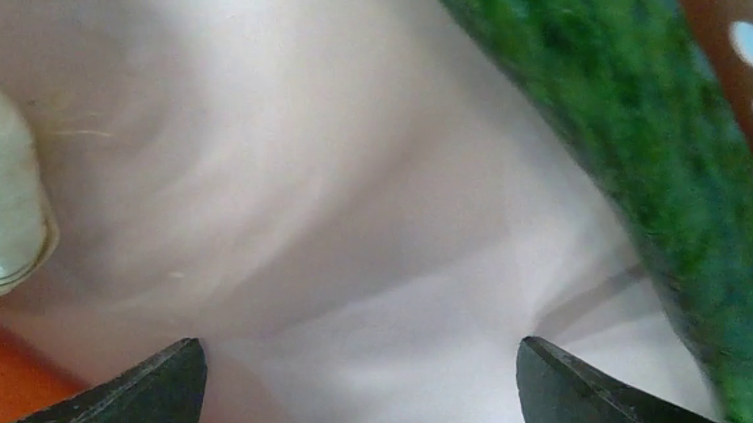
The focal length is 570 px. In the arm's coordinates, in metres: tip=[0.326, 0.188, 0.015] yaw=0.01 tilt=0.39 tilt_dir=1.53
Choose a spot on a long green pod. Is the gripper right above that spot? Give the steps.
Long green pod: at (667, 186)
Where the gripper would land: (360, 344)
Gap right in the image ≈ 0.054 m
Gap up in the image ≈ 0.053 m
Image right, in the arm's axes = (cos(yaw), sin(yaw)) = (cos(0.01), sin(0.01)) = (1.000, 0.010)
Image up, in the arm's axes = (-sin(yaw), cos(yaw)) = (-0.010, 1.000)
Move = gap right × image right + gap up × image up = 0.054 × (1.000, 0.010) + 0.053 × (-0.010, 1.000) = (0.053, 0.054) m
New position = tip + move = (0.326, 0.188) + (0.053, 0.054) = (0.379, 0.242) m
Length of the move = √(0.053² + 0.054²) = 0.076 m
Lined up (within 0.02 m)? 0.076 ≥ 0.02, so no
